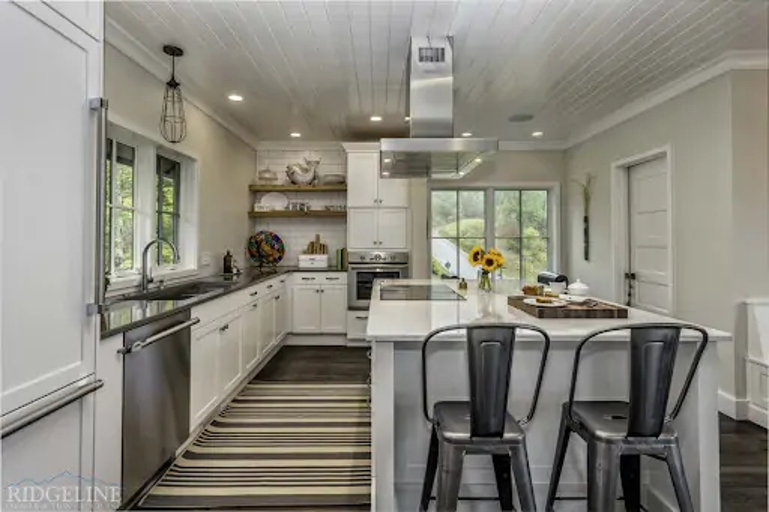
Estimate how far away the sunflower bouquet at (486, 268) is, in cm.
255.9
